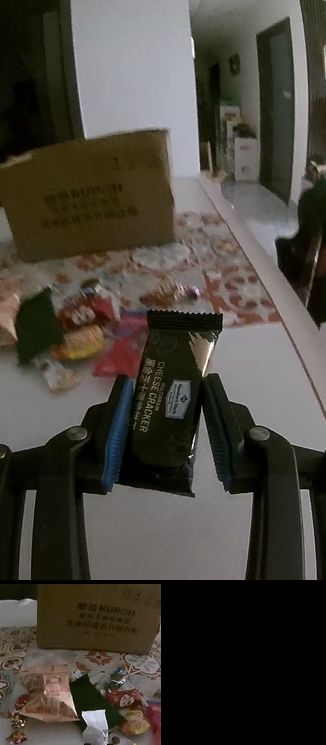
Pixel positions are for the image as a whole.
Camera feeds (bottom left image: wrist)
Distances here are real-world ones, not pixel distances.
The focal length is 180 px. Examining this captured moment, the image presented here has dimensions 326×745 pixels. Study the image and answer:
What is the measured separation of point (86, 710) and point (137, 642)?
200 millimetres

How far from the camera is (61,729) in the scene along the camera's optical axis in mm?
194

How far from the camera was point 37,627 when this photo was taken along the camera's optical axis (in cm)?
31.4

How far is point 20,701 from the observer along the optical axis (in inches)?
8.79

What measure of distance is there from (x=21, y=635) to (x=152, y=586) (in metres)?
0.287

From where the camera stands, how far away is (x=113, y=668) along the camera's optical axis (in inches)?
12.28

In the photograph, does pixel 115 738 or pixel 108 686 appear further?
pixel 108 686

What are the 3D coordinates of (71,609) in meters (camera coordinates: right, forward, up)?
(-0.017, 0.297, 0.095)

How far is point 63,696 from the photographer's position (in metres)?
0.196

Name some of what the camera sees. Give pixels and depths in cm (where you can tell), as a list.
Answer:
- cardboard box (100, 611): 30.2 cm
- thin white-ended snack stick (97, 736)

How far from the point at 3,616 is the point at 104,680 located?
0.394 meters

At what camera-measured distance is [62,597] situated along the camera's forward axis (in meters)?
0.284

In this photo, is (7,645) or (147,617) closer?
(147,617)

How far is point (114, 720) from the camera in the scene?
0.632 feet

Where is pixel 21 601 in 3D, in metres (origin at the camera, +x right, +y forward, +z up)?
(-0.231, 0.649, 0.256)

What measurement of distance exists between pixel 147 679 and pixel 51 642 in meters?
0.186

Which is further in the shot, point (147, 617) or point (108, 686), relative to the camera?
point (147, 617)

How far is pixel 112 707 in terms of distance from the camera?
0.679 feet
